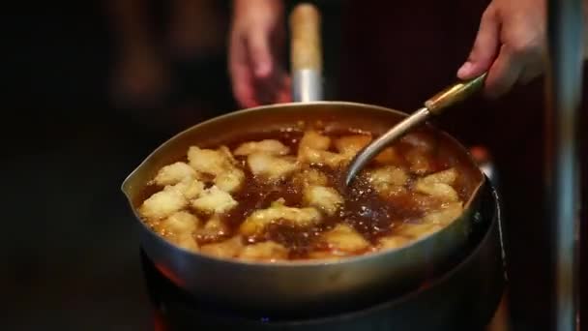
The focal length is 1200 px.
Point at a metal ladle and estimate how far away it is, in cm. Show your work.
Pixel: (415, 121)
Edge pixels: (345, 174), (485, 73)
Span in the image = √((485 - 345)² + (174 - 73)²) = 173 px
Actual span ≈ 17.0 cm
Depth = focal length · actual span / span in the image = 1200 · 17.0 / 173 = 117.9 cm
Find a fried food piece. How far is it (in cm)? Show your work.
Pixel: (280, 216)
Edge pixels: (241, 224), (318, 212)
Span in the image = √((318 - 241)² + (224 - 212)²) = 78 px
Actual span ≈ 7.5 cm
Depth = focal length · actual span / span in the image = 1200 · 7.5 / 78 = 115.4 cm
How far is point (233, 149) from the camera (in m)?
1.290
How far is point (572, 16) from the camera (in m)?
0.849
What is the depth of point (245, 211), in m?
1.180
